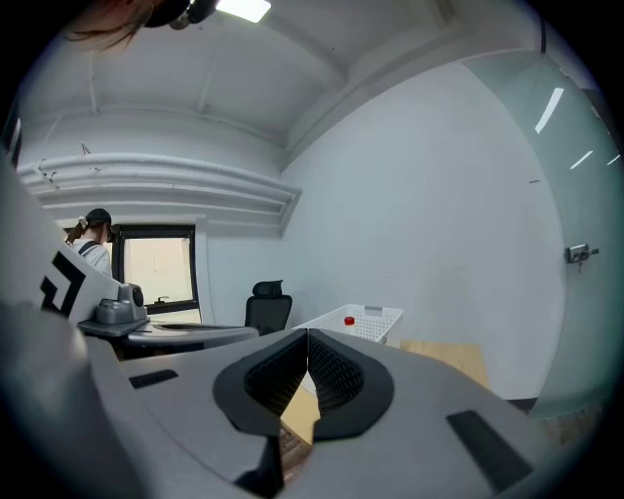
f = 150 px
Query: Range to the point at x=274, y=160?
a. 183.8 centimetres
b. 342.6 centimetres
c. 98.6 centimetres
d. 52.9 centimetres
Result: a.
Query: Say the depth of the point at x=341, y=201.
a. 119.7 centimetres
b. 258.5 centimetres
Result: a.
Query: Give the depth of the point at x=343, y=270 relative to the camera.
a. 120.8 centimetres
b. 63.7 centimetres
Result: a.
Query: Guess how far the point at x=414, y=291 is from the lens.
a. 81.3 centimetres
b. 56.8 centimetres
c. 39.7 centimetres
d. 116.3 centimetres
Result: a.
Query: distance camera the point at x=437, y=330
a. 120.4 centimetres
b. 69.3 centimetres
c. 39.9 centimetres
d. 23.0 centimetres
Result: b.
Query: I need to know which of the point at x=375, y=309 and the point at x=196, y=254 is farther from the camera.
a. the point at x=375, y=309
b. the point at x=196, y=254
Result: b.
